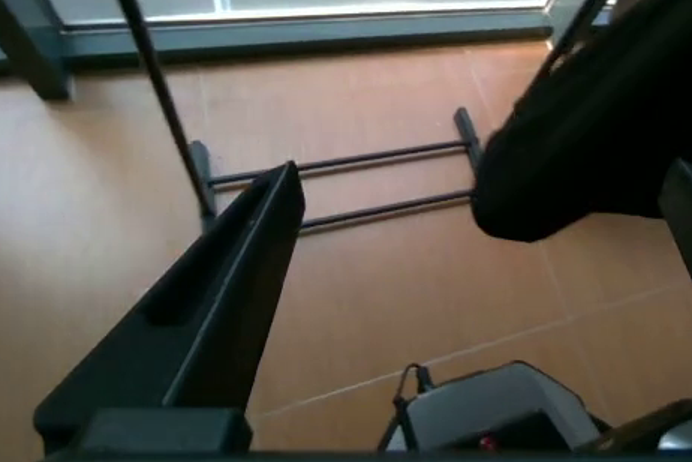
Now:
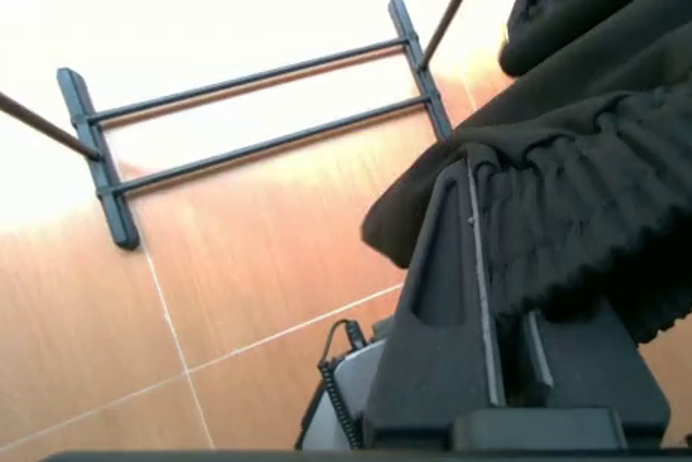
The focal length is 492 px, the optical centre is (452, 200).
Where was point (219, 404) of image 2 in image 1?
hidden
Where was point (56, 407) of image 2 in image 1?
hidden
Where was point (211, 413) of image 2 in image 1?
out of view
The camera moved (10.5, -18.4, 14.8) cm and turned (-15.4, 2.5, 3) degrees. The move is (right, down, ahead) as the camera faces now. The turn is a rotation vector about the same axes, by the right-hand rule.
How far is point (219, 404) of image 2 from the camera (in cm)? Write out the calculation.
In image 1: hidden, so can't triangulate
Estimated depth ≈ 122.5 cm
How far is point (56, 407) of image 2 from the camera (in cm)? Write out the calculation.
In image 1: hidden, so can't triangulate
Estimated depth ≈ 111.9 cm
